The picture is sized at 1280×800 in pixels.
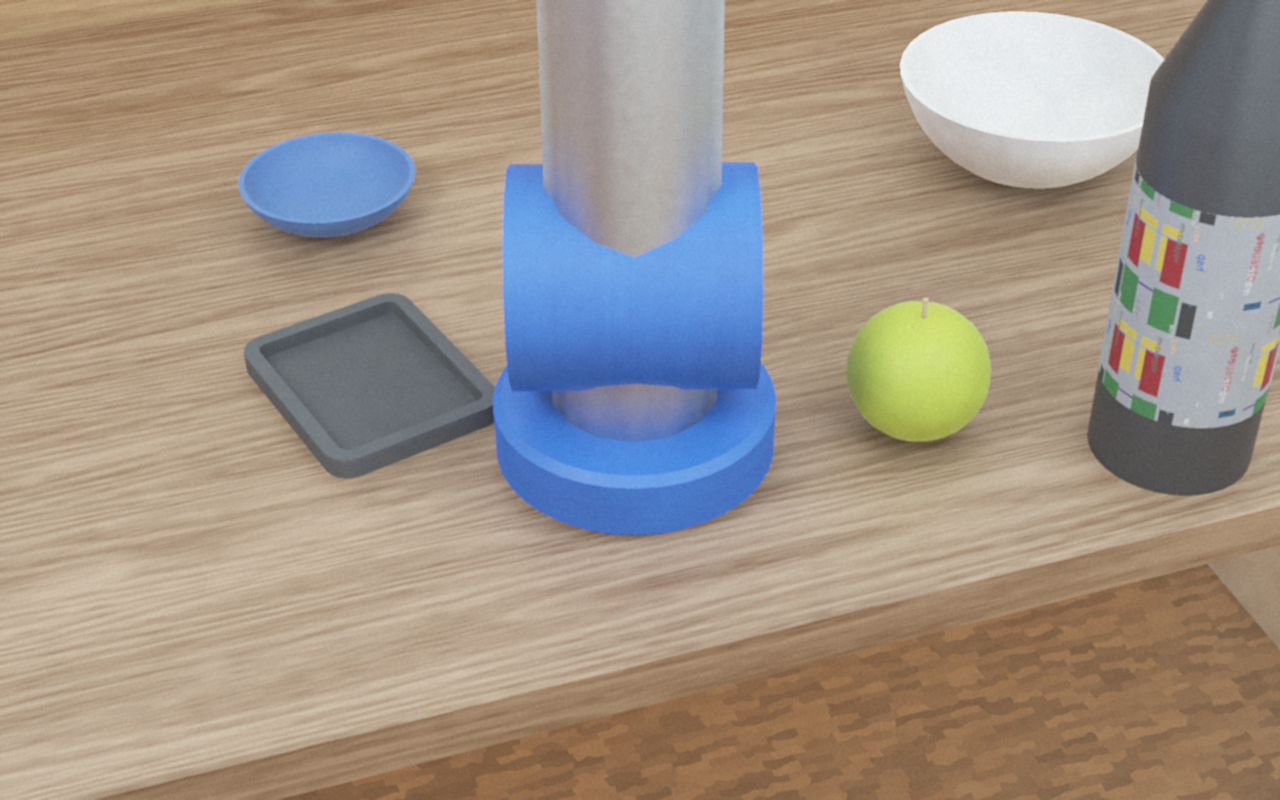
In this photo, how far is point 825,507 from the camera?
0.855 m

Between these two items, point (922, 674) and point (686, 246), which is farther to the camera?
point (922, 674)

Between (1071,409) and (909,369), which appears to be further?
(1071,409)

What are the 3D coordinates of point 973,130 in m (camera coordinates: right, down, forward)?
(0.181, -0.146, 1.019)

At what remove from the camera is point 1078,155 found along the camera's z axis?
1016 millimetres

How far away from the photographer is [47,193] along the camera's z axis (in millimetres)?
1076

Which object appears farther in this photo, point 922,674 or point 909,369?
point 922,674

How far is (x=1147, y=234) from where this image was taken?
31.40 inches

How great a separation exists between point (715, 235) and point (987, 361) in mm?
165

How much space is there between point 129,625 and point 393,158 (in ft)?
1.197

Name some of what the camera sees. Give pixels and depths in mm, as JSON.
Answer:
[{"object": "tray", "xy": [370, 384], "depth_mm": 926}]

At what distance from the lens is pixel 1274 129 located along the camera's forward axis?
2.444 ft

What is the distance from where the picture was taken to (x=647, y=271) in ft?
2.562

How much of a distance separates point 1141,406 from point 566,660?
28.3 cm

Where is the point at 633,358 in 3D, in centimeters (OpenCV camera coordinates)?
(-0.3, -1.8, 79.7)

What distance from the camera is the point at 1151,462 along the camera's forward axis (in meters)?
0.853

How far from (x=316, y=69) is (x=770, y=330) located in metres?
0.396

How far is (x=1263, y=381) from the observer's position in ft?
2.733
